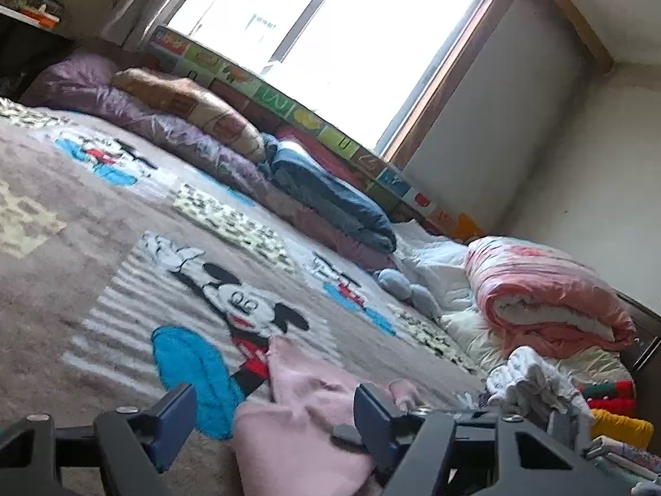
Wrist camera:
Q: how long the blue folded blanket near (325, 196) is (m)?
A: 0.590
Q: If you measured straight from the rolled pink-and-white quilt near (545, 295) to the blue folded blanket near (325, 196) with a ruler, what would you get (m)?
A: 0.790
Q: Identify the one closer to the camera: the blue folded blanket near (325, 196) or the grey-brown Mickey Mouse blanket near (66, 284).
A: grey-brown Mickey Mouse blanket
